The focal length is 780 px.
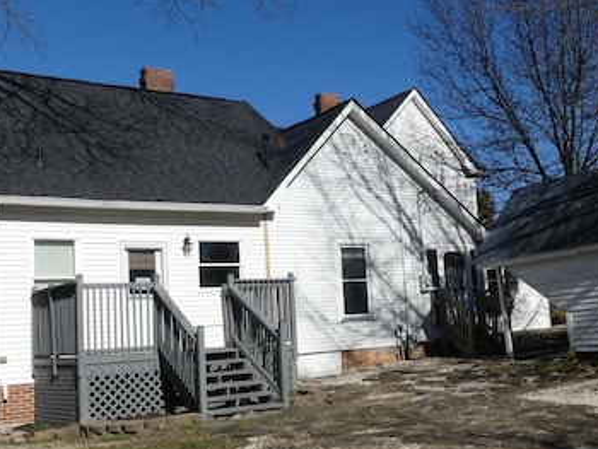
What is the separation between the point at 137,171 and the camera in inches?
686

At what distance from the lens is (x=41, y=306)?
14.4 metres

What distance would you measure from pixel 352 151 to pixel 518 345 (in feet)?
22.6

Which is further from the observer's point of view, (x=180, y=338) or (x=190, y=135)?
(x=190, y=135)

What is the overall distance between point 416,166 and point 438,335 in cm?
457

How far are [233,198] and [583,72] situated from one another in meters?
12.0

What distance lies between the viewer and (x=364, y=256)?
65.7 ft

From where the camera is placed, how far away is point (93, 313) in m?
13.1

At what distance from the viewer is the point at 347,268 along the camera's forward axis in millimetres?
19765

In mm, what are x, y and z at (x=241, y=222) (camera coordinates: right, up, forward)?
(-1292, 38, 18202)

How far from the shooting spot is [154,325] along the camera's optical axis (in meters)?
13.5

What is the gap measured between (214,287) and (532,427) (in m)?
10.3

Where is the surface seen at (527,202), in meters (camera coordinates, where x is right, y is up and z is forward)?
(5.95, 0.58, 19.93)

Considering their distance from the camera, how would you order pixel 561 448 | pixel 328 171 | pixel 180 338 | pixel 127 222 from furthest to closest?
1. pixel 328 171
2. pixel 127 222
3. pixel 180 338
4. pixel 561 448

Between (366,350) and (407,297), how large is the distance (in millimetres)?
1919

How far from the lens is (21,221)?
15559 mm

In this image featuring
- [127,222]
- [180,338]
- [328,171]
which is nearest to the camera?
[180,338]

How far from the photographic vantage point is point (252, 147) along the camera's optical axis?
20606 mm

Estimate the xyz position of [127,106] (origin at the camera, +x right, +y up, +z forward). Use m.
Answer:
(-4.27, 2.96, 20.18)

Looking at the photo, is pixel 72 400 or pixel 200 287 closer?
pixel 72 400

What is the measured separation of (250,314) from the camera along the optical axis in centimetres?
1385

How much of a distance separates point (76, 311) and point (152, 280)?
1471 mm

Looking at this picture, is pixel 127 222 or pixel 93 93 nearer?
pixel 127 222
